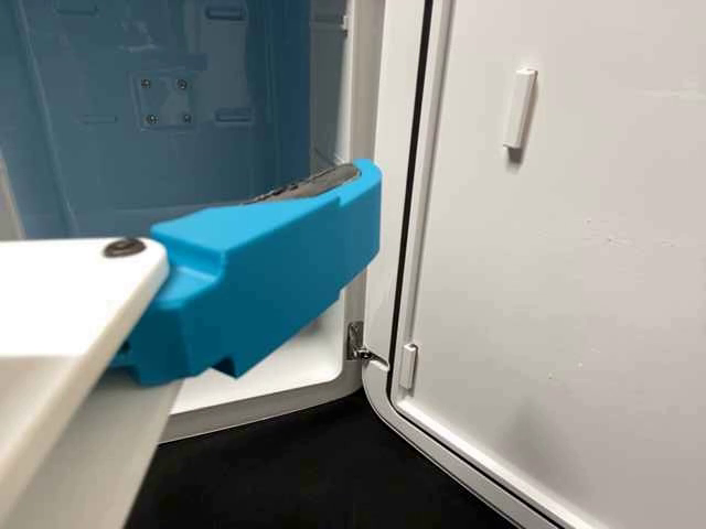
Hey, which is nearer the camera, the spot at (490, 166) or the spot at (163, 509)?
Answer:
The spot at (490, 166) is the nearer one.
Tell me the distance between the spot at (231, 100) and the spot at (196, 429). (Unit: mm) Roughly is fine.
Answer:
288 mm
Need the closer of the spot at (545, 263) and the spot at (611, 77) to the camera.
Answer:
The spot at (611, 77) is the nearer one.
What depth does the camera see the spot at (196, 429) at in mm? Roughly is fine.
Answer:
Depth: 351 mm.
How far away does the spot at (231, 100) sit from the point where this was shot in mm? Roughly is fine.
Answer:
Roughly 447 mm.
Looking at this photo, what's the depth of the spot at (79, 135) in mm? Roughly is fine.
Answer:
About 415 mm.
